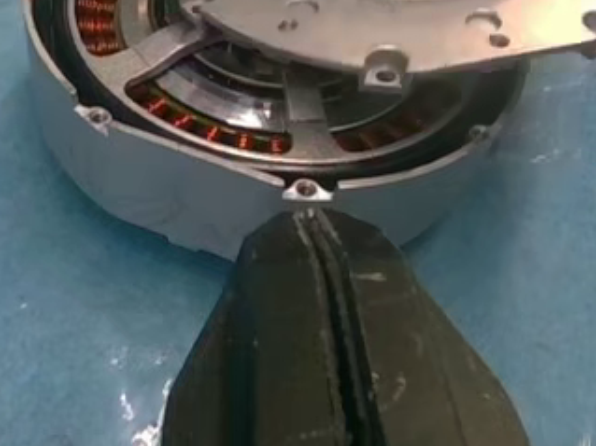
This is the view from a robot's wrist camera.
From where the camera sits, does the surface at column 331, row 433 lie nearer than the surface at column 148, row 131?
yes

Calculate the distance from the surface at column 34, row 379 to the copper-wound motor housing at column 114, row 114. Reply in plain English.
It's about 4.5 cm.

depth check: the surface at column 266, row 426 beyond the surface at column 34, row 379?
no

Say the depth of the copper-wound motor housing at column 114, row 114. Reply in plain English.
Maybe 11.7 cm.

